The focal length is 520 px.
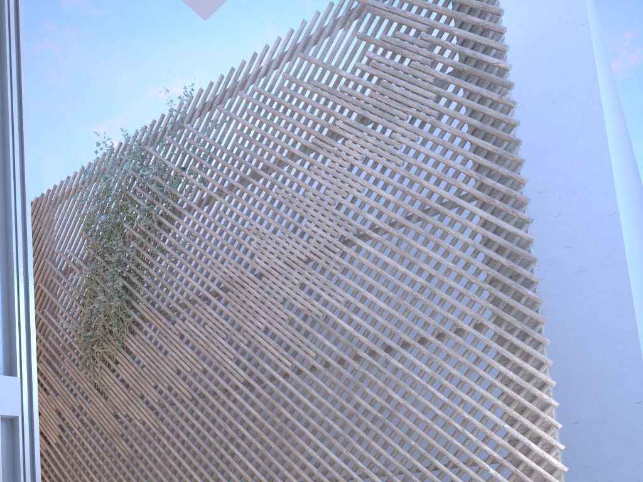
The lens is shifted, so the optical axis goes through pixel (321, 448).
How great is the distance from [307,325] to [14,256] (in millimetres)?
1756

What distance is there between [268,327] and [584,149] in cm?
249

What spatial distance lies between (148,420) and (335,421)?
174cm

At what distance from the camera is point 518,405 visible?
9.33 ft

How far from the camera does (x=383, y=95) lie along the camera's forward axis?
3265mm

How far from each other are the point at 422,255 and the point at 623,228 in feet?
4.71

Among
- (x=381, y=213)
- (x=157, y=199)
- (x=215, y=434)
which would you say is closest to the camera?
(x=381, y=213)

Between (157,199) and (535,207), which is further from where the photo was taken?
(157,199)

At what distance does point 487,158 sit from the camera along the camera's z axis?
298 cm

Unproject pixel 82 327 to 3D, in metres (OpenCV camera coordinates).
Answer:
(-2.14, -1.08, 4.64)

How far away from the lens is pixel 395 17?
322 cm

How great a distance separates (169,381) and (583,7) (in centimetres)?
397

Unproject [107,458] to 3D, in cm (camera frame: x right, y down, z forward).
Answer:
(-186, 9, 450)

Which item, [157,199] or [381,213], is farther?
[157,199]

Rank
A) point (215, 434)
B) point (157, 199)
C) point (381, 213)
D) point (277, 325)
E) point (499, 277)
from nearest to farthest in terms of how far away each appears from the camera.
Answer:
point (499, 277)
point (381, 213)
point (277, 325)
point (215, 434)
point (157, 199)

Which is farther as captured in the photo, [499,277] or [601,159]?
[601,159]

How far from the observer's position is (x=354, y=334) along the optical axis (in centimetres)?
328

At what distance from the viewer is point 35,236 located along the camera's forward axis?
536 centimetres

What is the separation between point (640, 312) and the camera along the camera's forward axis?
12.0 feet

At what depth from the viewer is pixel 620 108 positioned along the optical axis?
16.8 feet

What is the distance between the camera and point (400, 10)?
320 cm

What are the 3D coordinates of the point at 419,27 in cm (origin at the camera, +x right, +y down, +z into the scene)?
(59, -256, 314)

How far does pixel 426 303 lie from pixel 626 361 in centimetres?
142
